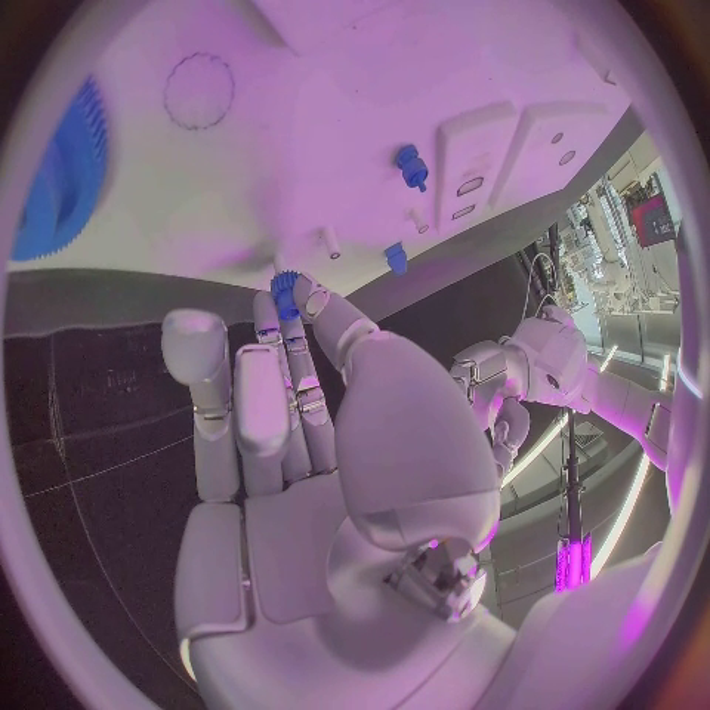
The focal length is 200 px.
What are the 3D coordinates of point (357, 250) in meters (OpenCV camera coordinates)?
(0.007, -0.080, 0.181)

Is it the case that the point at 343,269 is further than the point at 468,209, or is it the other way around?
the point at 343,269

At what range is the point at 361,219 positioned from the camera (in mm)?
138

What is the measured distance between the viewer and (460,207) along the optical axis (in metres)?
0.14

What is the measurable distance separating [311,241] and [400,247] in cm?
10.0

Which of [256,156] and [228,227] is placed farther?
[228,227]

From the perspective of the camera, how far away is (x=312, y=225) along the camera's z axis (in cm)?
12.3

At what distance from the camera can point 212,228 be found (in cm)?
8.3

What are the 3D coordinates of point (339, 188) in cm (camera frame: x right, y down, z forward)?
(-0.6, -7.8, 10.1)

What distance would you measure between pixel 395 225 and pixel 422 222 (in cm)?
2.6

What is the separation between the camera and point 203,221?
7.6 centimetres

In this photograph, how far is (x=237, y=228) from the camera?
94mm

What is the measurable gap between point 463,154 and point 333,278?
0.16 m

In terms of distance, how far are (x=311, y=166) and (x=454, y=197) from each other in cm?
11.8

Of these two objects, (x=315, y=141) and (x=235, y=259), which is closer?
(x=315, y=141)

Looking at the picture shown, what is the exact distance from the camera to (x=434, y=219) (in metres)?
0.17

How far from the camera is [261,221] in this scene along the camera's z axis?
98 millimetres
